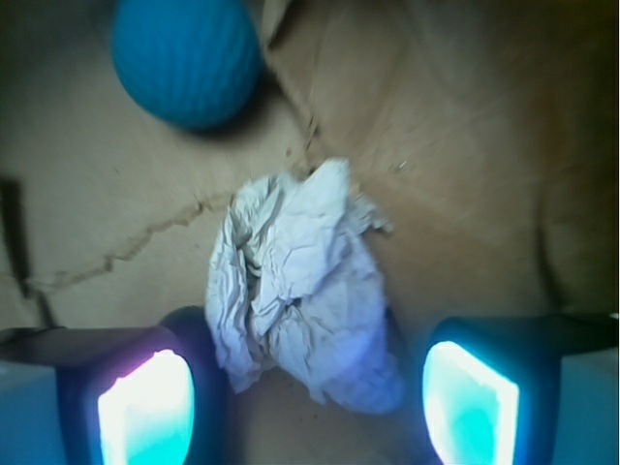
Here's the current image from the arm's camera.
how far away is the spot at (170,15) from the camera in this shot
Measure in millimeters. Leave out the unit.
72
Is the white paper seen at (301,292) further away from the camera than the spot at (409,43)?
No
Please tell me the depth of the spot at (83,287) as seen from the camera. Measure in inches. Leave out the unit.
3.9
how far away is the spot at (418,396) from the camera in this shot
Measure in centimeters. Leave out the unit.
10.2
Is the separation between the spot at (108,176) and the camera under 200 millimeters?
Yes
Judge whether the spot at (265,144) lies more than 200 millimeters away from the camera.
No
